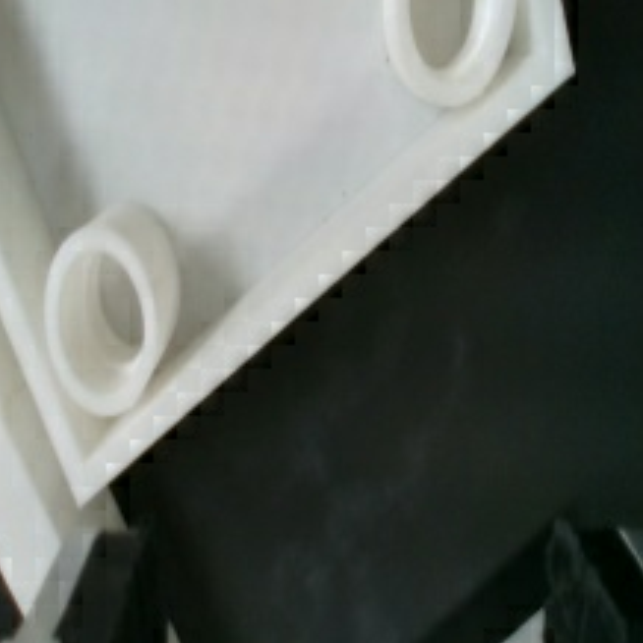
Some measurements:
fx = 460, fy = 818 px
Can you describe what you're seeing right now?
I see part of a white, raised-edge object with two round white rings near its corners, next to a dark surface.
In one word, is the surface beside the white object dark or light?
Dark
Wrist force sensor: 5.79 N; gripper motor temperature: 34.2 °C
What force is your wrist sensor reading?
5.79 N
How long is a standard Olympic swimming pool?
50 metres
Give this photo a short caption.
White part with two raised rings
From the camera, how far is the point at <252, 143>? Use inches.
5.8
